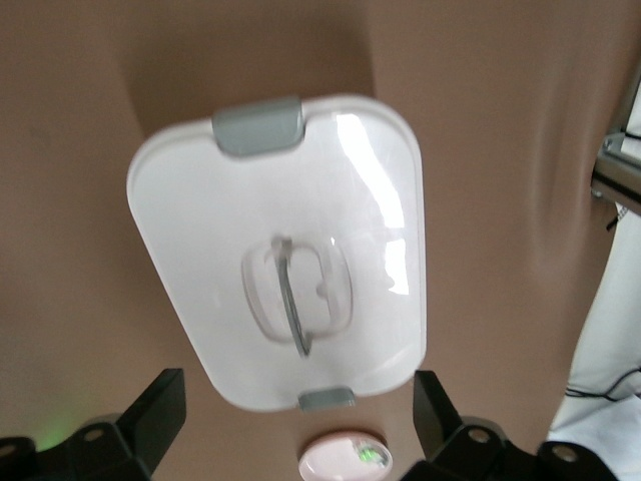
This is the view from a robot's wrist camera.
| camera-to-surface at column 142, row 403 distance (cm) | 12.2 |
| front-most of the surface at column 422, row 250, the surface at column 35, row 245 | surface at column 422, row 250 |
| the surface at column 534, row 230 depth (from camera) (cm) | 52.4 |
| the surface at column 35, row 245 → the surface at column 534, row 230 length (cm) | 64.9 |
| the surface at column 97, row 251 camera range (cm) | 49.3 |
| the surface at column 294, row 197 observed depth (cm) | 30.9 |
| the surface at column 152, row 378 range from camera (cm) | 62.0 |
